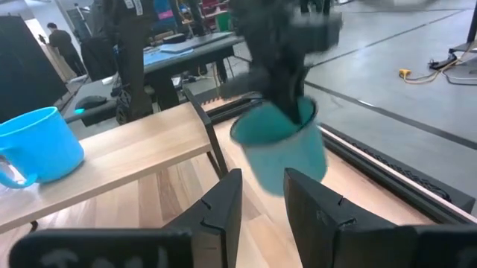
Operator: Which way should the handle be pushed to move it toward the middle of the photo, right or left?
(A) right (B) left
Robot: (A)
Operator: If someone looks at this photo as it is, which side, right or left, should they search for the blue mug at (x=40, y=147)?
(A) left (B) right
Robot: (A)
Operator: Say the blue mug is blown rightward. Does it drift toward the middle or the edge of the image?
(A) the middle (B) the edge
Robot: (A)
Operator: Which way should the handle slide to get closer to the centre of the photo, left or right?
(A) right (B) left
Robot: (A)
